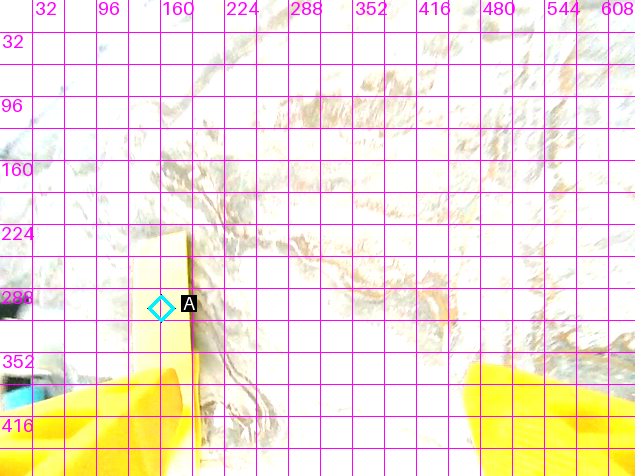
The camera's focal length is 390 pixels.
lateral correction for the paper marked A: Left
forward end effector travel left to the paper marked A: 219mm
